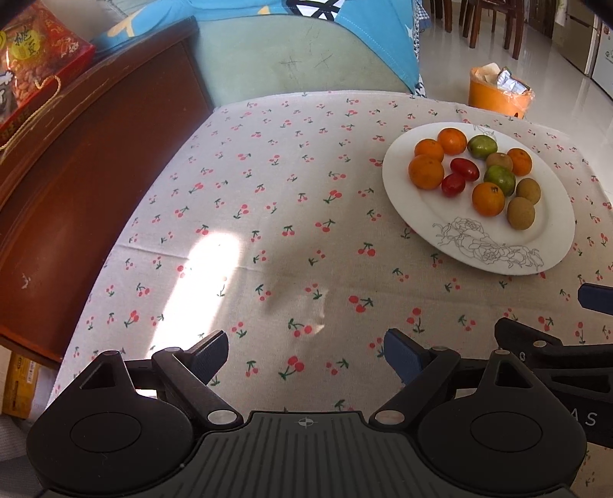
In this photo, of the surface at 510,64 and the surface at 122,65, the one closer to the camera is the surface at 122,65.
The Euclidean distance from the surface at 256,243 to the surface at 257,259 measures 1.8 cm.
Measured from the camera, the closer of the surface at 165,203 and the surface at 257,259 is the surface at 257,259.
The surface at 255,300 has a depth from the camera of 21.7 cm.
